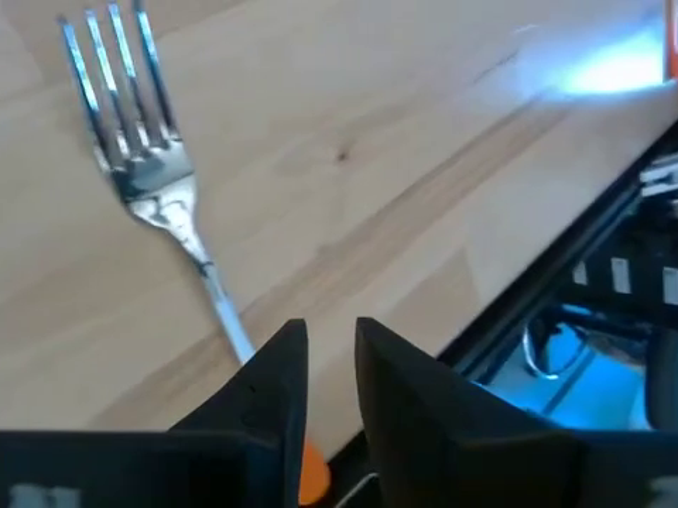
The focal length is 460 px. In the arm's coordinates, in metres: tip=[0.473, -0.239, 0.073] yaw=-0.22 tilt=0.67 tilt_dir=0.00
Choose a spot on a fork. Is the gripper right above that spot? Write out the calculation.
Fork: pixel (141, 157)
Where the gripper would land: (192, 280)
Gap right in the image: about -0.016 m
Gap up in the image: about 0.044 m
Image right, in the arm's axes = (cos(yaw), sin(yaw)) = (cos(-0.22), sin(-0.22)) = (0.976, -0.218)
Image up, in the arm's axes = (-sin(yaw), cos(yaw)) = (0.218, 0.976)
Move = gap right * image right + gap up * image up = -0.016 * (0.976, -0.218) + 0.044 * (0.218, 0.976) = (-0.006, 0.046) m
New position = tip + move = (0.473, -0.239) + (-0.006, 0.046) = (0.467, -0.193) m
Distance to move = sqrt((-0.006)^2 + 0.046^2) = 0.046 m
Lined up (within 0.02 m)? 0.046 >= 0.02, so no
